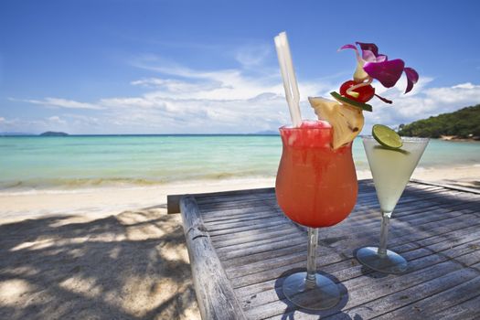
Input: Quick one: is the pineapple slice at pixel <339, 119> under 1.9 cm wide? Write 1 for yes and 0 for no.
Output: 0
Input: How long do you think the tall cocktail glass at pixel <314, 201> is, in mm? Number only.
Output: 203
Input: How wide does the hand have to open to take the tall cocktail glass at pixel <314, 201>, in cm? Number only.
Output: 8.4
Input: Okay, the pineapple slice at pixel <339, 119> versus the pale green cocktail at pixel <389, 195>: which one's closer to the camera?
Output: pineapple slice
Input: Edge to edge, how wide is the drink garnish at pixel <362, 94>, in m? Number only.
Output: 0.080
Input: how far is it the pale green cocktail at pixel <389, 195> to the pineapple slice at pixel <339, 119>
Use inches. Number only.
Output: 6.7
